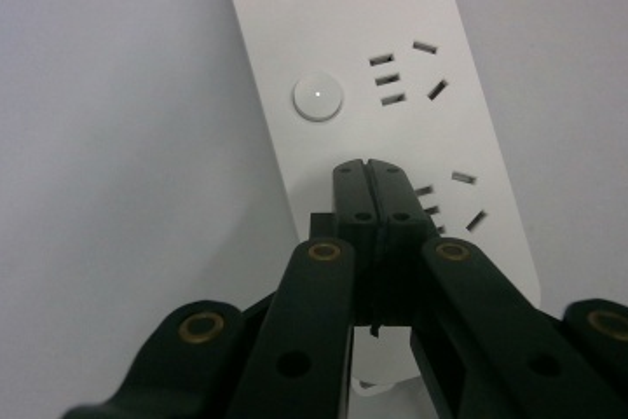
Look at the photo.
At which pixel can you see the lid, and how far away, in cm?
I can't tell, because I don't see any lid.
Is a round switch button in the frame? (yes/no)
yes
